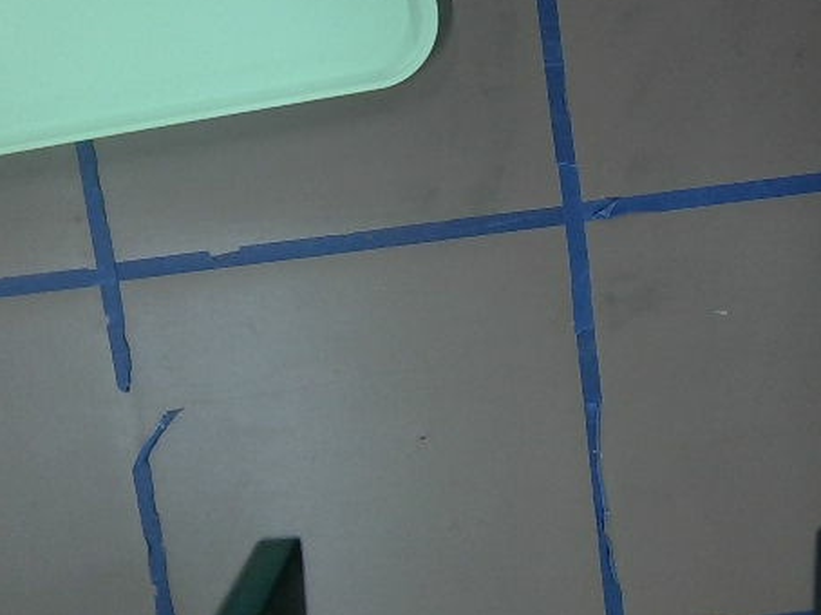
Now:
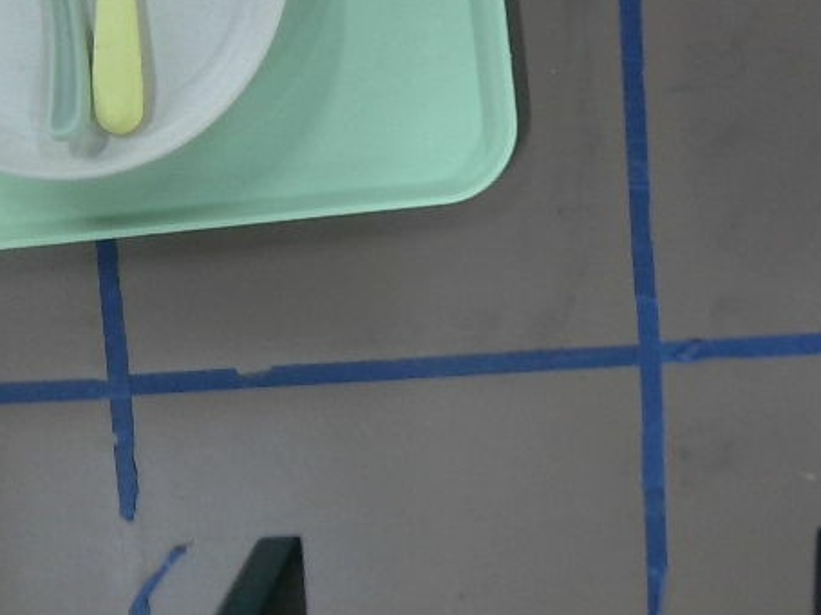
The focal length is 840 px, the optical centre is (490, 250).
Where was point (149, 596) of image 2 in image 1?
[148, 455]
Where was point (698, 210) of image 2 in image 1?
[608, 81]
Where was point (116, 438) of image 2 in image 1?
[108, 320]
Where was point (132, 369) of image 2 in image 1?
[118, 258]
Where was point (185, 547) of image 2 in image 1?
[177, 411]
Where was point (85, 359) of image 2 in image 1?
[74, 251]
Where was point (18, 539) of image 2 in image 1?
[30, 415]
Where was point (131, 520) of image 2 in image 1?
[127, 391]
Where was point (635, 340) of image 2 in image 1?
[560, 202]
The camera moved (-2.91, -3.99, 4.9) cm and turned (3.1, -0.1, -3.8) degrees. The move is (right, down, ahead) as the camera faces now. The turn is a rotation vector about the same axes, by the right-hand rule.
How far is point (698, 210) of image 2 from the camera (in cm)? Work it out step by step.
Match in image 1: (608, 81)
Lens distortion: small
Without the rotation = (608, 81) rotated by (-3.1, 0.1, 3.8) degrees = (618, 136)
Parallax in x = 618 - 698 = -80 px
Pixels from centre = 618 - 490 = 128 px
Depth = (focal length * move right - pixels from centre * move ahead) / parallax = (840 * (-2.91) - 128 * 4.9) / (-80) = (-2444.4 - 627.2) / (-80) = -3071.6 / (-80) = 38.4 cm
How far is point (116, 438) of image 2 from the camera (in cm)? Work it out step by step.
Match in image 1: (108, 320)
Lens distortion: small
Without the rotation = (108, 320) rotated by (-3.1, 0.1, 3.8) degrees = (102, 340)
Parallax in y = 340 - 438 = -98 px
Pixels from centre = 340 - 250 = 90 px
Depth = (focal length * move down - pixels from centre * move ahead) / parallax = (840 * (-3.99) - 90 * 4.9) / (-98) = (-3351.6 - 441) / (-98) = -3792.6 / (-98) = 38.7 cm
